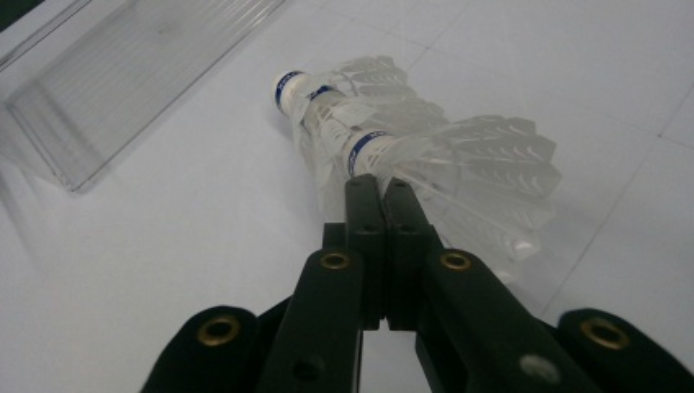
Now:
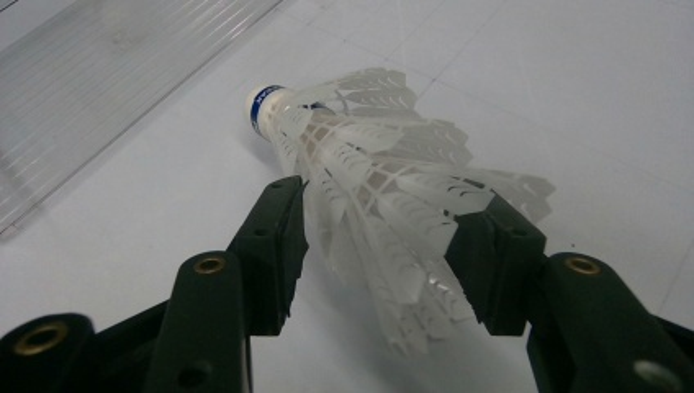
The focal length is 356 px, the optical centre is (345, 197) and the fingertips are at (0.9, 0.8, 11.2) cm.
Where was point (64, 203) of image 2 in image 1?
[126, 162]
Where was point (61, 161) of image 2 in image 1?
[122, 129]
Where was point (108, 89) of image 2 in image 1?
[156, 71]
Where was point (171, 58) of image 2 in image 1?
[206, 43]
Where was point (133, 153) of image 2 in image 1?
[178, 120]
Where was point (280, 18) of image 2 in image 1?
[297, 4]
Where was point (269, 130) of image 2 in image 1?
[289, 111]
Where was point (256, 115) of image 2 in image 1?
[279, 98]
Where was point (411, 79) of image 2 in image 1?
[408, 49]
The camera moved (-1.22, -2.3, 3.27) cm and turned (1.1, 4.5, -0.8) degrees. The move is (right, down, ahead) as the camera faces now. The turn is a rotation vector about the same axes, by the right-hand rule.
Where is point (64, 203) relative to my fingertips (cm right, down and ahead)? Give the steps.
Match in image 1: (126, 162)
Lens distortion: small
Without the rotation = (126, 162) rotated by (-1.1, -4.5, 0.8) degrees = (86, 164)
Shift in y = 164 - 203 = -39 px
Pixels from centre = 164 - 197 = -33 px
Depth = (focal length · move down - pixels from centre · move ahead) / shift = (356 · (-2.3) - (-33) · 3.27) / (-39) = (-818.8 - (-107.91)) / (-39) = -710.89 / (-39) = 18.2 cm
Right of the camera = (x - centre x) · depth / focal length = (64 - 345) · 18.2 / 356 = -14.4 cm
Down from the camera = (y - centre y) · depth / focal length = (203 - 197) · 18.2 / 356 = 0.3 cm
Offset = (right, down, depth) - fingertips = (-14.4, 0.3, 18.2) - (0.9, 0.8, 11.2) = (-15.3, -0.5, 7.0) cm
Is that point where the fingertips would close? no
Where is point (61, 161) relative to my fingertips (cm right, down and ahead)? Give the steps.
Match in image 1: (122, 129)
Lens distortion: small
Without the rotation = (122, 129) rotated by (-1.1, -4.5, 0.8) degrees = (83, 129)
Shift in y = 129 - 161 = -32 px
Pixels from centre = 129 - 197 = -68 px
Depth = (focal length · move down - pixels from centre · move ahead) / shift = (356 · (-2.3) - (-68) · 3.27) / (-32) = (-818.8 - (-222.36)) / (-32) = -596.44 / (-32) = 18.6 cm
Right of the camera ≈ -15.0 cm
Down from the camera ≈ -1.9 cm
Offset = (right, down, depth) - fingertips = (-15.0, -1.9, 18.6) - (0.9, 0.8, 11.2) = (-15.9, -2.7, 7.4) cm
Is that point where the fingertips would close? no
